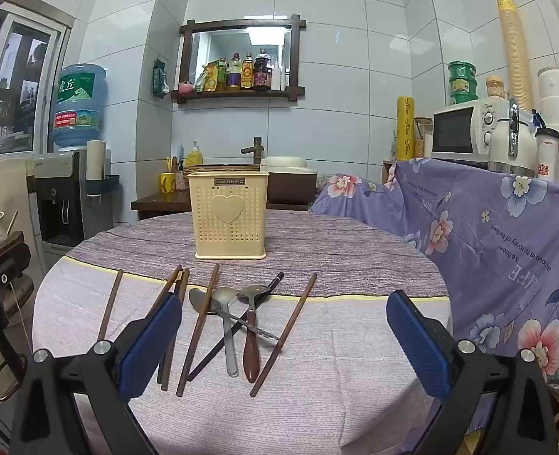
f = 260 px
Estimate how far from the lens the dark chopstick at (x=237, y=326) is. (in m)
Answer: 0.277 m
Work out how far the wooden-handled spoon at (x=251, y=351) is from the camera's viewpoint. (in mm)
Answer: 226 mm
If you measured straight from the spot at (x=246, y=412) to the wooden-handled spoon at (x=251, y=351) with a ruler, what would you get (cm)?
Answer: 6.9 cm
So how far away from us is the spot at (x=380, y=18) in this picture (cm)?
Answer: 116.2 cm
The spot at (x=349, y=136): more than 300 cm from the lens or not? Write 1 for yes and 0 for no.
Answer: 0
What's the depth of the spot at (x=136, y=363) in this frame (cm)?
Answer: 6.5 cm
